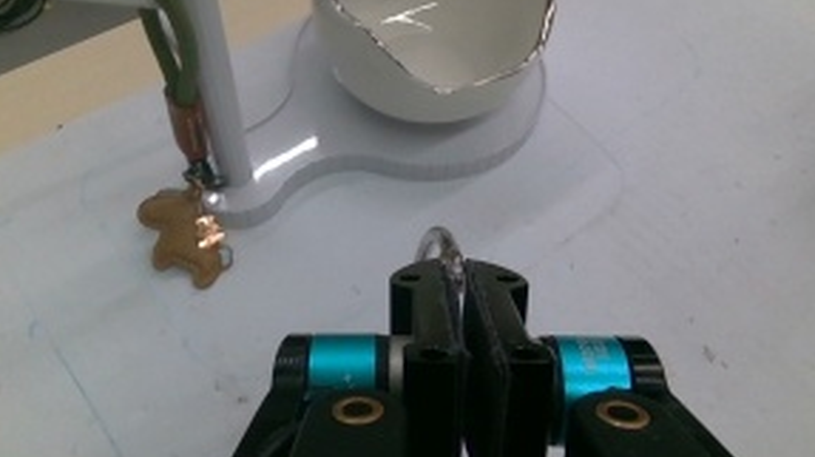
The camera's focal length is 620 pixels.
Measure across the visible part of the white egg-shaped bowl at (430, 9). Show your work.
Actual size ≈ 12.6 cm
Edge pixels: (319, 32), (549, 32)
Size in pixels = 549 − 319 = 230 px
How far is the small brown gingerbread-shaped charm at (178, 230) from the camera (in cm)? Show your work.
Actual size ≈ 5.7 cm
Edge pixels: (159, 191), (206, 285)
Size in pixels = √((206 − 159)² + (285 − 191)²) = 105 px
Depth = focal length × actual size / size in pixels = 620 × 5.7 / 105 = 33.7 cm
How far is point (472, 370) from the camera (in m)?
0.094
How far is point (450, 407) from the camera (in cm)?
8.4
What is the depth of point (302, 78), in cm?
39.0
